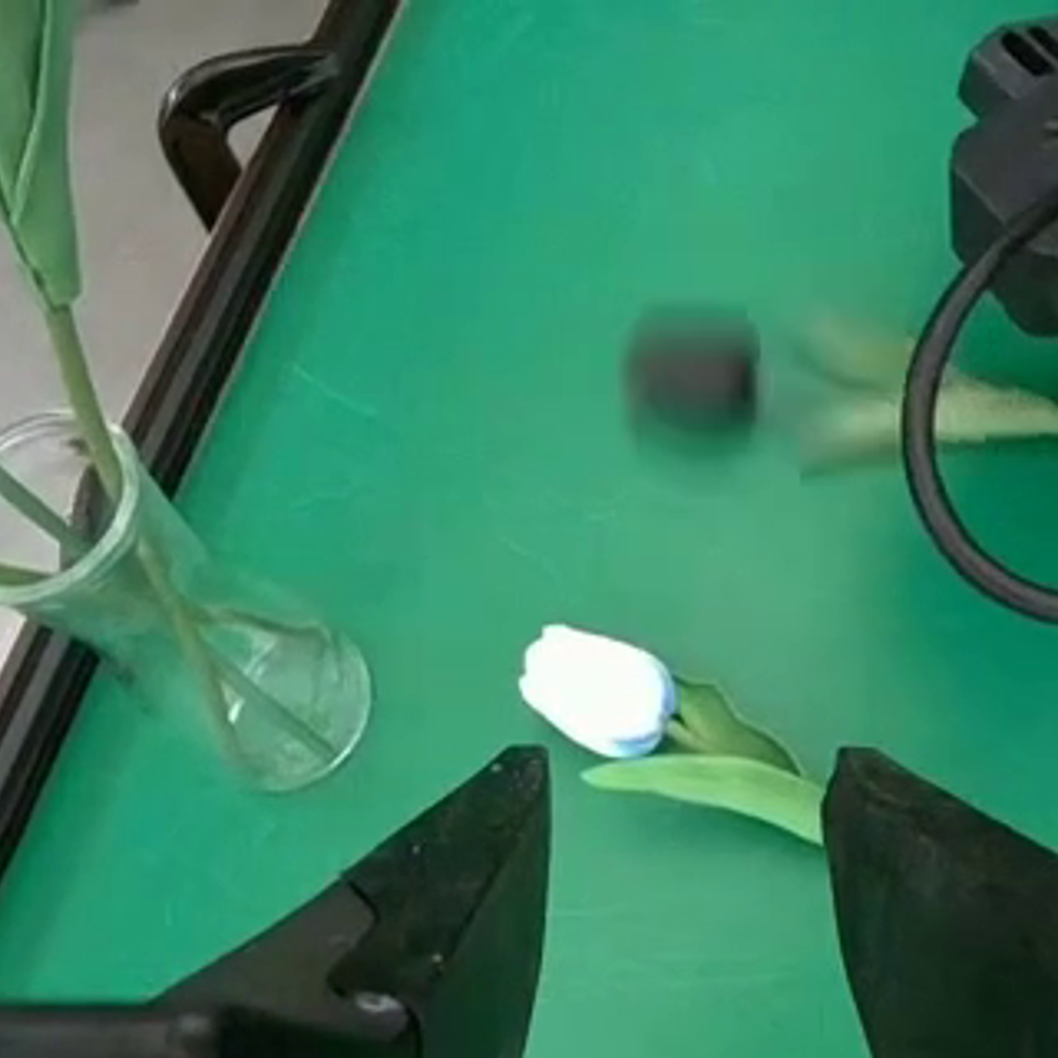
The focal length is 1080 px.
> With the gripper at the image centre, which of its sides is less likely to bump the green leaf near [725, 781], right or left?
left
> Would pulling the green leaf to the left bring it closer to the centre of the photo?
yes
